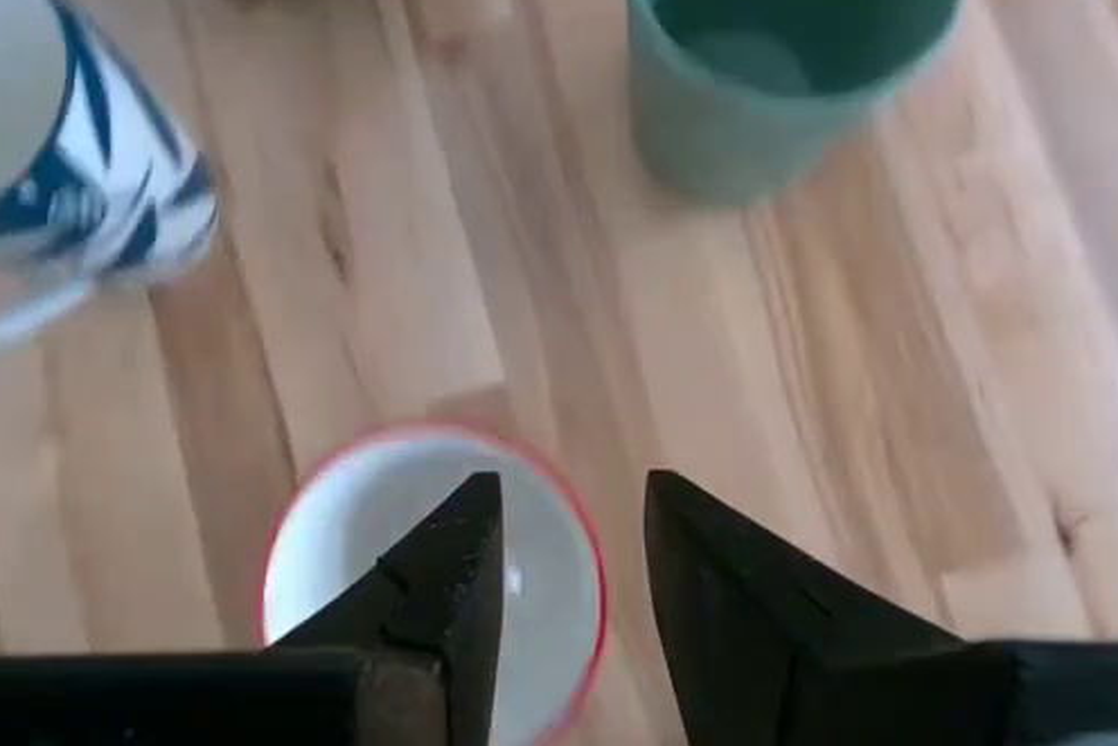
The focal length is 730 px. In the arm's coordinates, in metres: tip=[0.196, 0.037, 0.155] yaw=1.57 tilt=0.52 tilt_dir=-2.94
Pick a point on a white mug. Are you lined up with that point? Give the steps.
White mug: pixel (386, 481)
Going straight down, the gripper lands at: (589, 495)
Error right in the image ≈ -0.048 m
Error up in the image ≈ 0.004 m
Image right, in the arm's axes = (cos(yaw), sin(yaw)) = (cos(1.57), sin(1.57)) = (0.001, 1.000)
Image up, in the arm's axes = (-sin(yaw), cos(yaw)) = (-1.000, 0.001)
Move = error right × image right + error up × image up = -0.048 × (0.001, 1.000) + 0.004 × (-1.000, 0.001) = (-0.004, -0.048) m
Target = tip + move = (0.196, 0.037) + (-0.004, -0.048) = (0.192, -0.011) m
Distance to move = √((-0.004)² + (-0.048)²) = 0.048 m
Lined up (within 0.02 m)? 0.048 ≥ 0.02, so no
